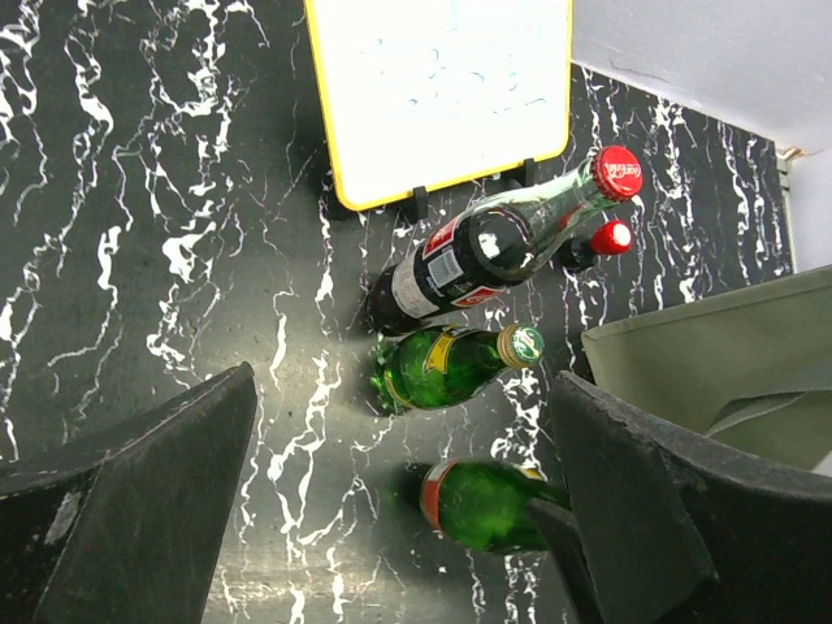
Is the gripper's fingertip position past the red cap at (616, 169) after moving 0.056 m forward?
Options: No | Yes
Answer: No
Going from the bottle at (486, 250) to the red cap at (616, 169), what are the camera-frame left/right, up/down and forward/back distances?
Options: right: 0.049 m, down: 0.028 m and back: 0.073 m | left: 0.049 m, up: 0.028 m and back: 0.073 m | left: 0.049 m, down: 0.028 m and back: 0.073 m | right: 0.049 m, up: 0.028 m and back: 0.073 m
Answer: right: 0.049 m, up: 0.028 m and back: 0.073 m
